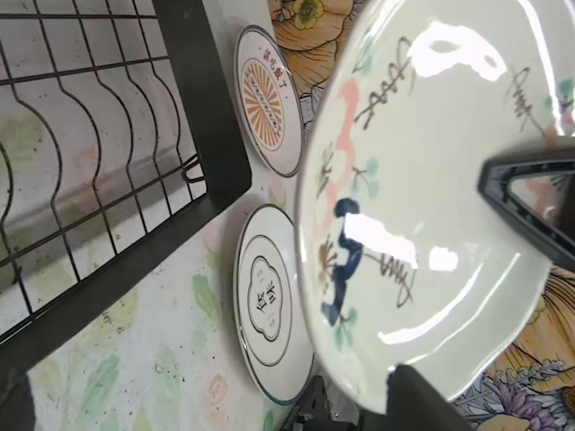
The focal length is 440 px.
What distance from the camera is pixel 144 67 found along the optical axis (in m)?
0.368

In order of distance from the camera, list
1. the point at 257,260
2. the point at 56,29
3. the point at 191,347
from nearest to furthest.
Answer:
1. the point at 56,29
2. the point at 191,347
3. the point at 257,260

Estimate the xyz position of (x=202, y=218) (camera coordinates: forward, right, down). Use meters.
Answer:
(0.330, -0.067, 0.001)

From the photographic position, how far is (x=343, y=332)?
189 mm

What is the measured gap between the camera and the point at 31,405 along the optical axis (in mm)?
89

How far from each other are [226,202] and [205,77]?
107 mm

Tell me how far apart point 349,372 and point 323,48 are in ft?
2.161

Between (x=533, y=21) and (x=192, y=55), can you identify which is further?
(x=192, y=55)

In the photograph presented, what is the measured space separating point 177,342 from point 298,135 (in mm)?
376

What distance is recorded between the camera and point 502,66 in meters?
0.217

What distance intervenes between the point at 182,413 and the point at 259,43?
439 mm

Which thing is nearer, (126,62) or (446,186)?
(446,186)

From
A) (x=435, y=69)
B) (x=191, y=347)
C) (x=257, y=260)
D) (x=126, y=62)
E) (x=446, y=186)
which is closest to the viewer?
(x=435, y=69)

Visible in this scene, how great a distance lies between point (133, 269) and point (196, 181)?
15.6 cm

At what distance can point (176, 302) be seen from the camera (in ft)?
1.254

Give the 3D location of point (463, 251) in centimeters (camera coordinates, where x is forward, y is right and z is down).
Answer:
(24.3, 8.6, 1.4)

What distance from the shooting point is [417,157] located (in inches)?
8.05

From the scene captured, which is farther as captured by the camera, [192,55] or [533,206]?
[192,55]

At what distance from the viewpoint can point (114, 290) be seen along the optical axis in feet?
0.777

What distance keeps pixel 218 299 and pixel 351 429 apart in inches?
7.56

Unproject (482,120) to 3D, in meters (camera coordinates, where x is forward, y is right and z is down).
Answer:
(0.224, 0.091, -0.044)

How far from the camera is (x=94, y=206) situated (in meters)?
0.300

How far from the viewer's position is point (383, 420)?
47.6cm
